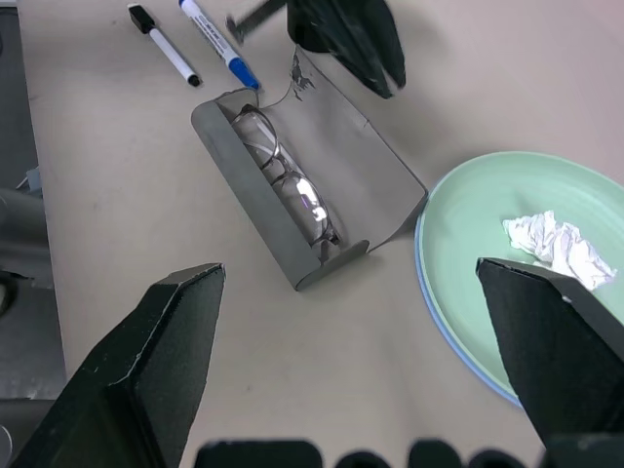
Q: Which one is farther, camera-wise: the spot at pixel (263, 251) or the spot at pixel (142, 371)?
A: spot at pixel (263, 251)
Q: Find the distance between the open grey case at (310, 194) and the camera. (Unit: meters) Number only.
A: 0.270
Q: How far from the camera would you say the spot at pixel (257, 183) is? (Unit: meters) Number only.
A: 0.263
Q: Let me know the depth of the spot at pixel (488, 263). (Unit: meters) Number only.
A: 0.100
